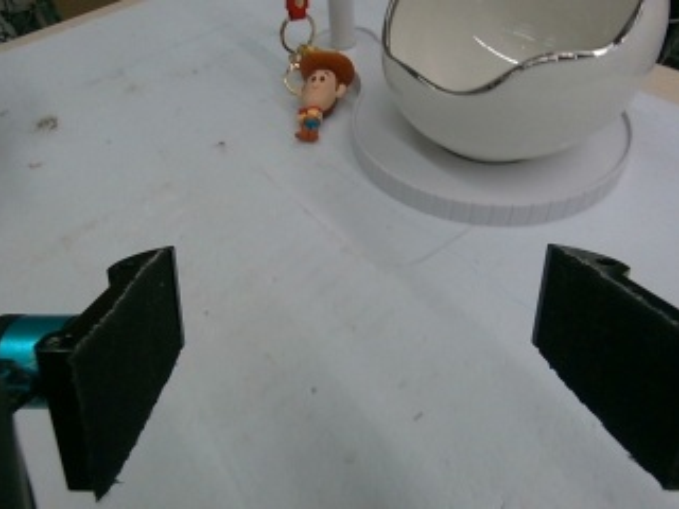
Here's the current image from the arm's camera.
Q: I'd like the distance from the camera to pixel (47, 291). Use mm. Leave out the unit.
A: 239
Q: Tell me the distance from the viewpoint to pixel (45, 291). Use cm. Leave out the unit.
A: 23.9
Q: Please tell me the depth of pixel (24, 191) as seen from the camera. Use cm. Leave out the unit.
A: 29.7
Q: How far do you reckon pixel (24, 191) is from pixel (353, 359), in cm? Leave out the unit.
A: 25.3
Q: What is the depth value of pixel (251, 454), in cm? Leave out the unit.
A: 17.9
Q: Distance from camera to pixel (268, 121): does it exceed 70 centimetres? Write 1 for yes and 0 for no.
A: 0
